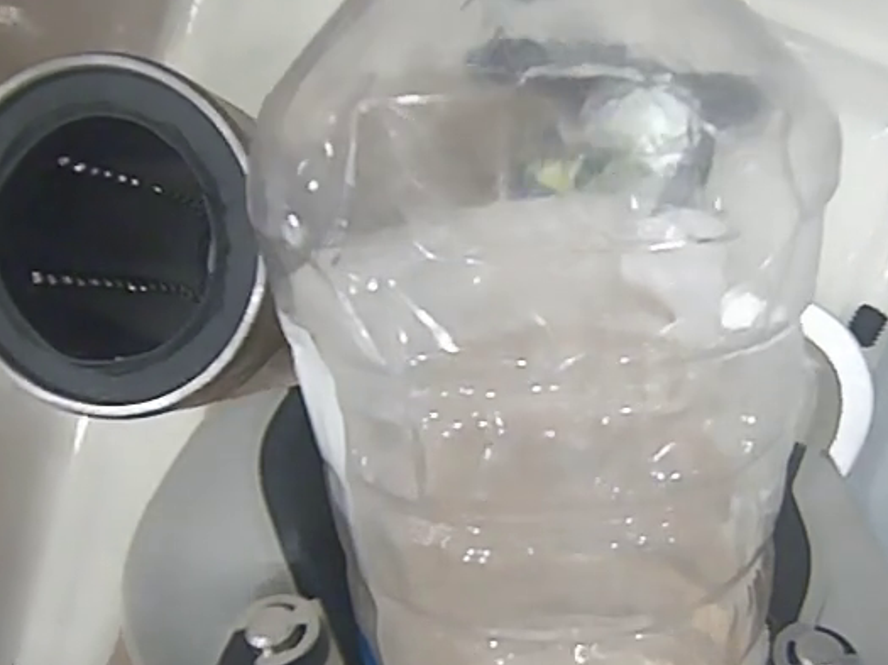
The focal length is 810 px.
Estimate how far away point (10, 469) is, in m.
0.172
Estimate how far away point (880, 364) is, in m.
0.179
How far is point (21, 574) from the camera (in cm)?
18.6
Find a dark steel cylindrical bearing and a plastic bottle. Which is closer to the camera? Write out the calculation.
Dark steel cylindrical bearing: at (98, 234), depth ≈ 12.4 cm
Plastic bottle: at (542, 178), depth ≈ 7.7 cm
Comparison: 7.7 < 12.4
Closer to the camera: plastic bottle
